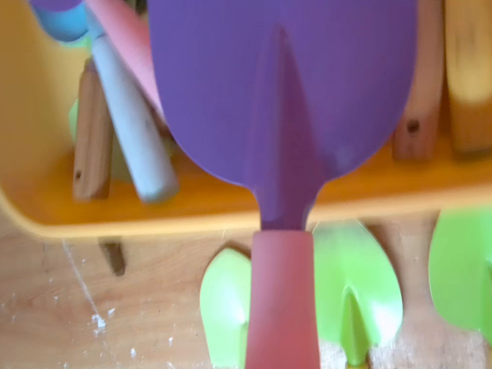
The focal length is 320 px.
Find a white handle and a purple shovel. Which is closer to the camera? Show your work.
White handle: at (154, 178), depth ≈ 20.7 cm
Purple shovel: at (283, 27), depth ≈ 9.2 cm
Depths: 9.2 < 20.7
Closer to the camera: purple shovel
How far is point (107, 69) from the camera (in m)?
0.209
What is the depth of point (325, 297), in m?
0.239
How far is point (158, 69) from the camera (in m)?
0.102
